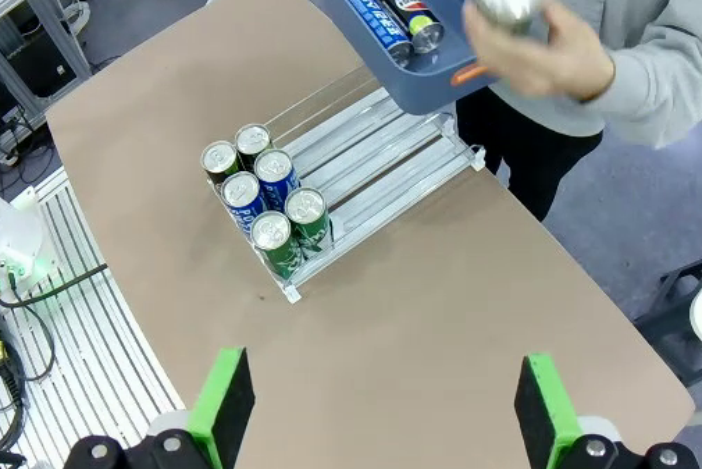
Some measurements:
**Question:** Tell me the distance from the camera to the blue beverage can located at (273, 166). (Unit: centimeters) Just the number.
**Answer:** 64.6

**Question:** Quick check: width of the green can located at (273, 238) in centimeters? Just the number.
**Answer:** 4.5

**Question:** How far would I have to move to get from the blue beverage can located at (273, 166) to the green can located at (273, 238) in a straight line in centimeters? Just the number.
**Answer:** 10.2

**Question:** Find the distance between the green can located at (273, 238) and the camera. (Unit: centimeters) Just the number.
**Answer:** 60.6

